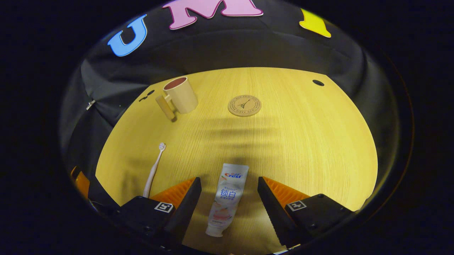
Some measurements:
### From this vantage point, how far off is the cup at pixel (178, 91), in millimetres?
270 mm.

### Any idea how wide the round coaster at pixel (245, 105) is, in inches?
3.5 in.

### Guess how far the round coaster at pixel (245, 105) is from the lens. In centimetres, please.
30.0 cm.

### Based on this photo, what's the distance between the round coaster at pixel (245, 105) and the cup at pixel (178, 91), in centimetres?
18.5 cm.

